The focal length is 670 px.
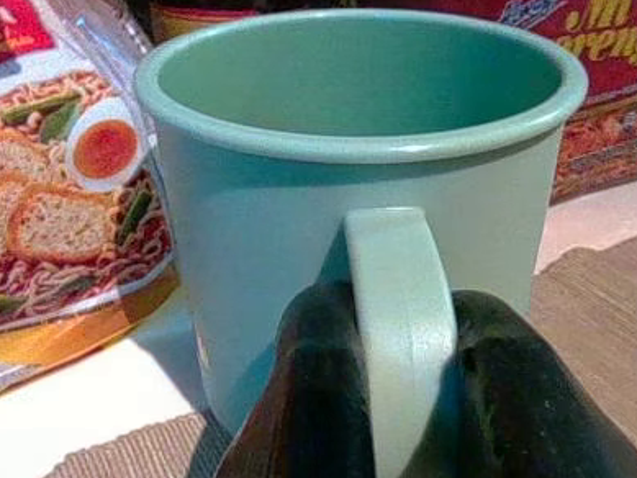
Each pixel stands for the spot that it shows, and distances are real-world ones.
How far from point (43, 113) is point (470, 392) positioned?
0.129 meters

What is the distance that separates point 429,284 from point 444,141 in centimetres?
2.5

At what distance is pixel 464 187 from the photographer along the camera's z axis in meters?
0.106

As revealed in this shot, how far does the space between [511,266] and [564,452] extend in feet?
0.246

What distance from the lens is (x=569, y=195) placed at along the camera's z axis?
26.6cm

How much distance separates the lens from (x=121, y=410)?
16.6 cm

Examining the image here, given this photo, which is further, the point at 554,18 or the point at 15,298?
the point at 554,18

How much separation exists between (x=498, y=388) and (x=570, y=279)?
6.53 inches

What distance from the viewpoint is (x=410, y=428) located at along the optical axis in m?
0.076

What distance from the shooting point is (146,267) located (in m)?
0.189

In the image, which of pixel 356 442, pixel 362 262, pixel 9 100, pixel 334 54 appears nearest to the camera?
pixel 356 442

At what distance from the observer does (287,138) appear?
0.100 m

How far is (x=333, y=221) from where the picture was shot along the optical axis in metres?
0.106

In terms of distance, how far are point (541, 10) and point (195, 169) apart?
15.0 cm

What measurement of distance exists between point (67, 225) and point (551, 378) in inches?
5.25

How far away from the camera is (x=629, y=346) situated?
7.55 inches

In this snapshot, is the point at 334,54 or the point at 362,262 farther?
the point at 334,54

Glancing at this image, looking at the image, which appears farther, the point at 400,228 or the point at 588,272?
the point at 588,272

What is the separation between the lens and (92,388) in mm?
172

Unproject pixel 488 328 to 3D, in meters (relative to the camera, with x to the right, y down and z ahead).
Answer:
(0.020, 0.011, 0.077)

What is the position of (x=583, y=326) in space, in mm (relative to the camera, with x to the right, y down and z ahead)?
(81, 27, 199)

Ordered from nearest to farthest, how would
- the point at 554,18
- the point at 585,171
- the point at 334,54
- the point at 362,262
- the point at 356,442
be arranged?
1. the point at 356,442
2. the point at 362,262
3. the point at 334,54
4. the point at 554,18
5. the point at 585,171

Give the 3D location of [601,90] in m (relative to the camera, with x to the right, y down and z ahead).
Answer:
(0.107, -0.056, 0.248)
